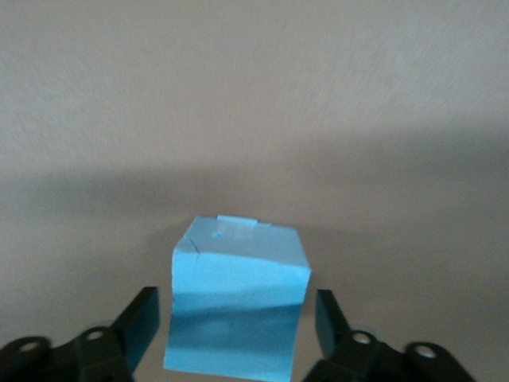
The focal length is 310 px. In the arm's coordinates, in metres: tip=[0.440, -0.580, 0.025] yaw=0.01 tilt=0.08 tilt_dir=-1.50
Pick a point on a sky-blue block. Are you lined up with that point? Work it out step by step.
Sky-blue block: at (237, 310)
Spot straight below the gripper: (237, 311)
Gap right in the image ≈ 0.002 m
Gap up in the image ≈ 0.015 m
Image right, in the arm's axes = (cos(yaw), sin(yaw)) = (cos(0.01), sin(0.01)) = (1.000, 0.010)
Image up, in the arm's axes = (-sin(yaw), cos(yaw)) = (-0.010, 1.000)
Move = gap right × image right + gap up × image up = 0.002 × (1.000, 0.010) + 0.015 × (-0.010, 1.000) = (0.002, 0.015) m
Goal = tip + move = (0.440, -0.580) + (0.002, 0.015) = (0.442, -0.565) m
Distance to move = √(0.002² + 0.015²) = 0.015 m
Lined up (within 0.02 m)? 0.015 < 0.02, so yes
